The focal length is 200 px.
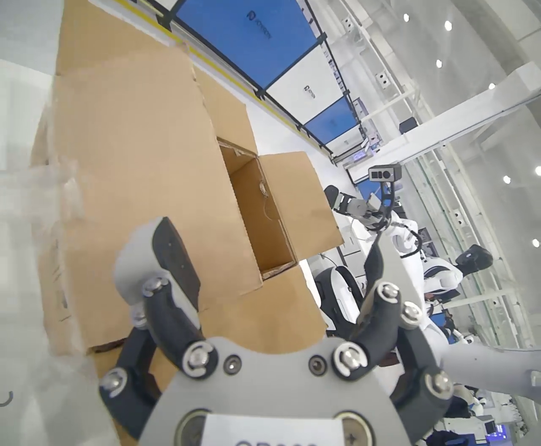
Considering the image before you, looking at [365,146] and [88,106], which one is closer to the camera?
[88,106]

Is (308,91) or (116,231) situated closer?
(116,231)

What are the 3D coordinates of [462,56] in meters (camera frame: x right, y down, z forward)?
(5.326, -4.771, 5.058)

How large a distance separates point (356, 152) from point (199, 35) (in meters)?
5.409

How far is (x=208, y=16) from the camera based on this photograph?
6.029ft

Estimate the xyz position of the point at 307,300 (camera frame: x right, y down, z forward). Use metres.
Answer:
(0.054, 0.132, 0.344)

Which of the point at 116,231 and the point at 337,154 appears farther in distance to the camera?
the point at 337,154

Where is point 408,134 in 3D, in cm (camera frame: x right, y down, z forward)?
(397.8, -268.1, 587.7)

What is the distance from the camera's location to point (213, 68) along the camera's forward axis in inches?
87.43

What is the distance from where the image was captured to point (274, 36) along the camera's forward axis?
7.437 ft

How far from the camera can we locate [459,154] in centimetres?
660.8

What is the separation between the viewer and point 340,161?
21.307ft

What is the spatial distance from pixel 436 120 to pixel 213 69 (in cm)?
640.8

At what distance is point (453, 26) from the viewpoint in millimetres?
4875

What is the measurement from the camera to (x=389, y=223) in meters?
0.475

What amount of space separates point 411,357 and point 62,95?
0.295 m

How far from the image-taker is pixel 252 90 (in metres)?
2.929

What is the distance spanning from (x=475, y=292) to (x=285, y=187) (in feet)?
30.329

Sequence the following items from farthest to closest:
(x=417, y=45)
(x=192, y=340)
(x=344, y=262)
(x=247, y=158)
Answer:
(x=417, y=45), (x=344, y=262), (x=247, y=158), (x=192, y=340)

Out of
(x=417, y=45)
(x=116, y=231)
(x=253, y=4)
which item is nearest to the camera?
(x=116, y=231)

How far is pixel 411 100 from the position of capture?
5.846 meters

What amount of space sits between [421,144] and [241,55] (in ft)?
19.170

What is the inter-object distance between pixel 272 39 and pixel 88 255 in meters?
3.077
